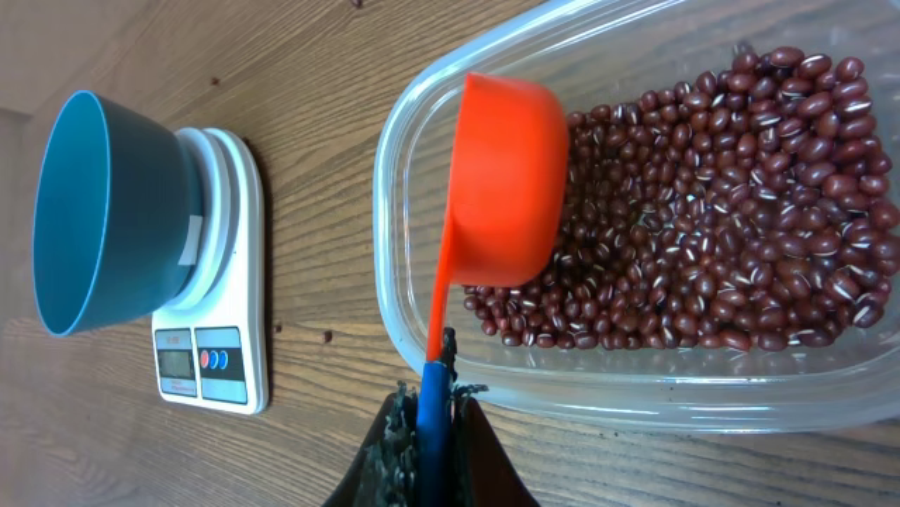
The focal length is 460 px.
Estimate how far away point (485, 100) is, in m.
0.12
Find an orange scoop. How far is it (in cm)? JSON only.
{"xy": [511, 142], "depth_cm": 11.6}
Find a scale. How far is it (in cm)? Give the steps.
Pixel: (207, 323)
Opposite edges: (204, 128), (211, 407)
Size in the image = √((211 − 204)² + (407 − 128)²) = 279 px
True size ≈ 21.1 cm
Depth = focal length × true size / size in the image = 460 × 21.1 / 279 = 34.8 cm
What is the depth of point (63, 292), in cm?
34.5
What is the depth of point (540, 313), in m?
0.17
